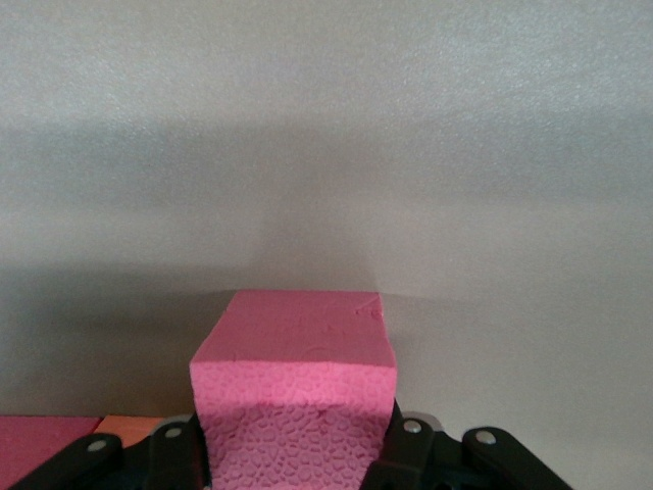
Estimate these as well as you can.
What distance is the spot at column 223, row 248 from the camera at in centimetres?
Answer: approximately 15.8 cm
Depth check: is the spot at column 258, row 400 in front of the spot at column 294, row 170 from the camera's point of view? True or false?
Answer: true
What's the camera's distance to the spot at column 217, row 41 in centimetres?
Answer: approximately 13.6 cm
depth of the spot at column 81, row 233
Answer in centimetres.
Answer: approximately 15.8 cm
